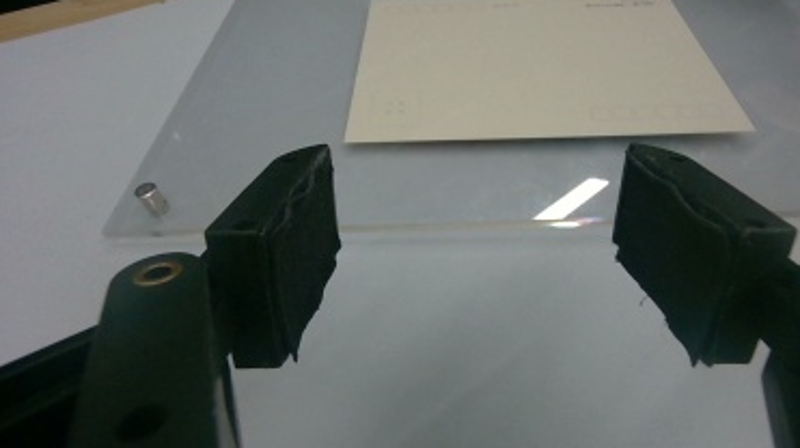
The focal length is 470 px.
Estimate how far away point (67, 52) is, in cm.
26.9
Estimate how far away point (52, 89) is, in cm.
24.5
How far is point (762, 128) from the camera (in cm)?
22.2
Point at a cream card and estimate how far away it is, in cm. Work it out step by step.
Pixel: (576, 63)
Edge pixels: (358, 71), (708, 60)
Size in pixels = sqrt((708 - 358)^2 + (71 - 60)^2) = 350 px
Real size ≈ 19.5 cm
Depth = focal length * real size / size in pixels = 470 * 19.5 / 350 = 26.2 cm
